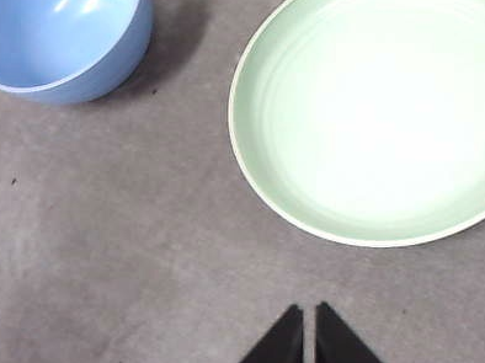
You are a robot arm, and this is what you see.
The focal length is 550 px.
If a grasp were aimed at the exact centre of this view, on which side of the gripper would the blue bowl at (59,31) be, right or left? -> Left
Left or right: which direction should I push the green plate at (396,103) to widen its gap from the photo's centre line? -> Right
